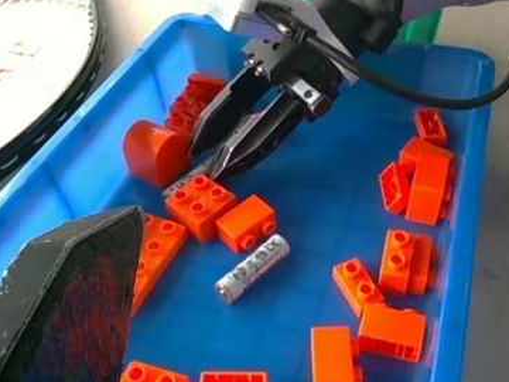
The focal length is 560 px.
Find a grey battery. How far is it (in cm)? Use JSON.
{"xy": [273, 249], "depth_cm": 29.9}
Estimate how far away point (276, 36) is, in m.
0.282
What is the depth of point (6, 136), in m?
0.398
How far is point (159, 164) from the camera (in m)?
0.342
